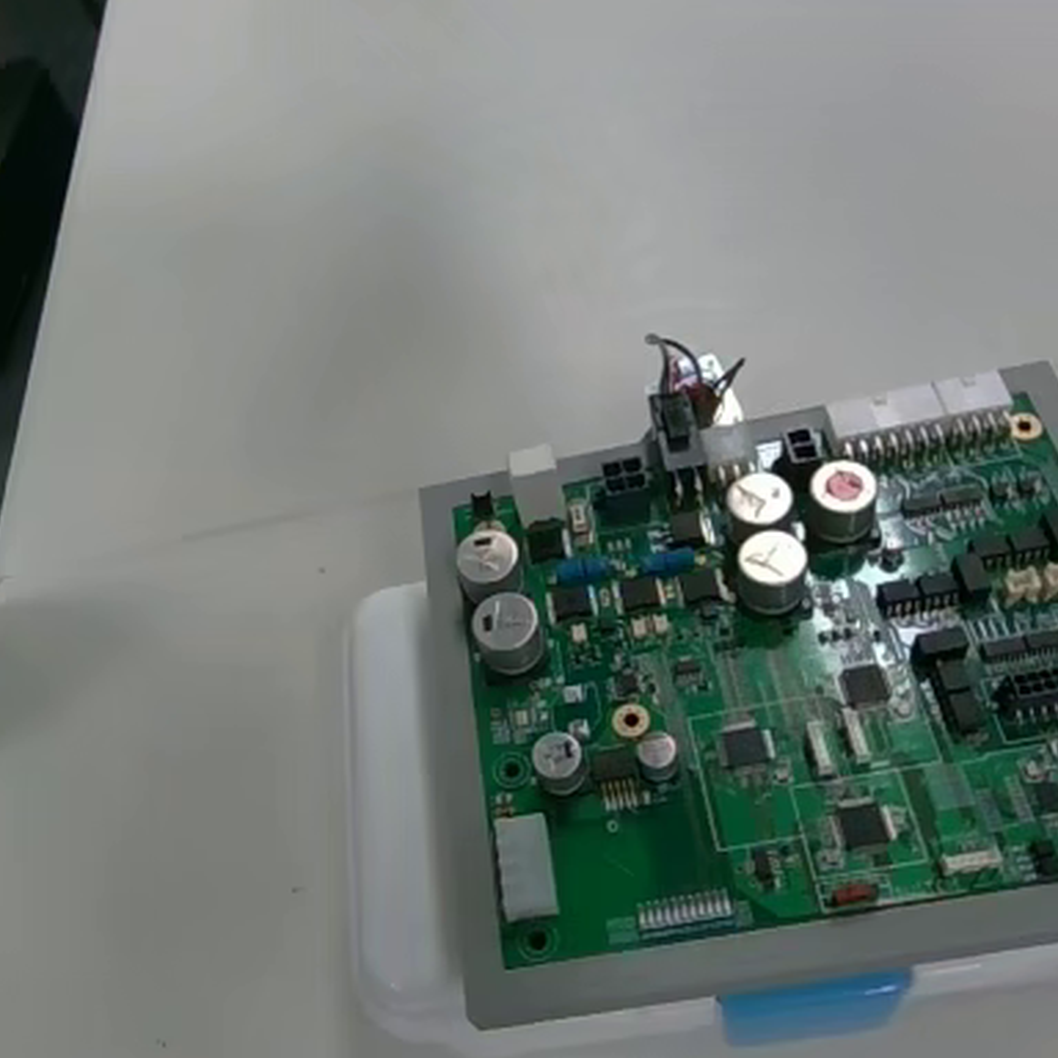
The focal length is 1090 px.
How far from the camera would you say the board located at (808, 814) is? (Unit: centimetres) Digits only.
26.2
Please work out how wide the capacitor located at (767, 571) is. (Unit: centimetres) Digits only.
1.7
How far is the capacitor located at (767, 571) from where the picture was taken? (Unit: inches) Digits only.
11.0
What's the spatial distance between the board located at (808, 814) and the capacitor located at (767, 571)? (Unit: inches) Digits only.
2.5
